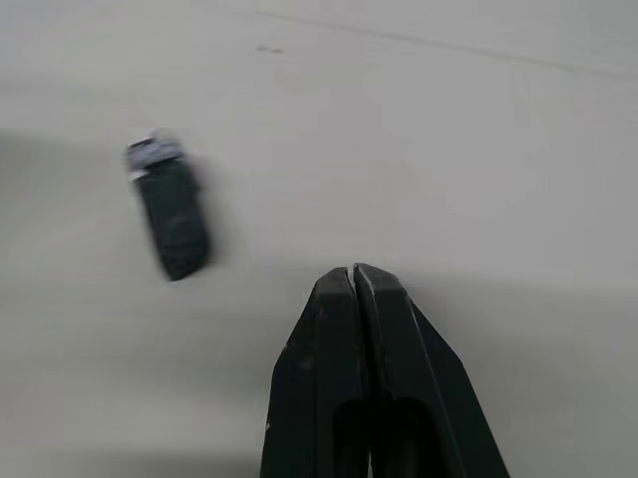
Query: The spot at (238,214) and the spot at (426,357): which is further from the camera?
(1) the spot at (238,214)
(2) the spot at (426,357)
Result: (1) the spot at (238,214)
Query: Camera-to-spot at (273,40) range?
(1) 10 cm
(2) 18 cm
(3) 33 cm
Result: (2) 18 cm
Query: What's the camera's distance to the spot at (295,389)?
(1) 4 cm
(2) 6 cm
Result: (2) 6 cm
